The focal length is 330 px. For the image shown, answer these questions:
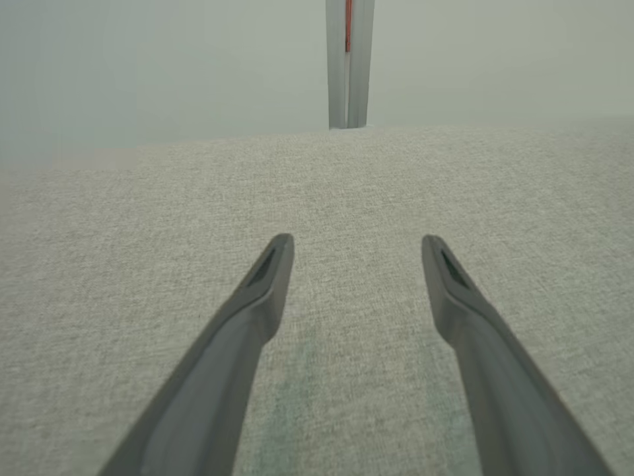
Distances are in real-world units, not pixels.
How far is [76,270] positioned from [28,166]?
0.18m

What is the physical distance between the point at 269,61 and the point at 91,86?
11.14 inches

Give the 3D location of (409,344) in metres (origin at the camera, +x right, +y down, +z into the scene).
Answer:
(0.037, 0.042, 0.126)

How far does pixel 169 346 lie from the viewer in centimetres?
13.2

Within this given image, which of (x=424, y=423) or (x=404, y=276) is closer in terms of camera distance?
(x=424, y=423)

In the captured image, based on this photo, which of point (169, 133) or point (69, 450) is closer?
point (69, 450)

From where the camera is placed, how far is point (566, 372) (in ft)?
0.37

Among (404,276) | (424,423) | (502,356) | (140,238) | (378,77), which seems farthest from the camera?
(378,77)

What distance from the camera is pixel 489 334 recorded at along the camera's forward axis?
6.8cm

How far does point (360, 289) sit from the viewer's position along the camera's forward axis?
0.15 meters

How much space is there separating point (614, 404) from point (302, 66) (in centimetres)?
58.3

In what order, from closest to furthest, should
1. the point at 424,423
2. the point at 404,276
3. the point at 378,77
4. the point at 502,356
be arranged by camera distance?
the point at 502,356 < the point at 424,423 < the point at 404,276 < the point at 378,77

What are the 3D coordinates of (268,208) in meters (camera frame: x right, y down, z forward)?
(-0.029, -0.018, 0.198)

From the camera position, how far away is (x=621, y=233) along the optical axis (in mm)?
165

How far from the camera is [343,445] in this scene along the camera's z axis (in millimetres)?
103

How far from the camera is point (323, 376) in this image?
0.390 feet

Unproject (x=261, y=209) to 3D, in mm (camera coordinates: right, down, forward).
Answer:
(-33, -17, 198)

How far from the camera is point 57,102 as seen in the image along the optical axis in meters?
0.53

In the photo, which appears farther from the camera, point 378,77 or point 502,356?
point 378,77

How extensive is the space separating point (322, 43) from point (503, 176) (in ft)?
1.44

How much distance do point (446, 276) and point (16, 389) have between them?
0.16 m

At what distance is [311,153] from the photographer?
26.1 cm

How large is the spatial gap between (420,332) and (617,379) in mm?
74
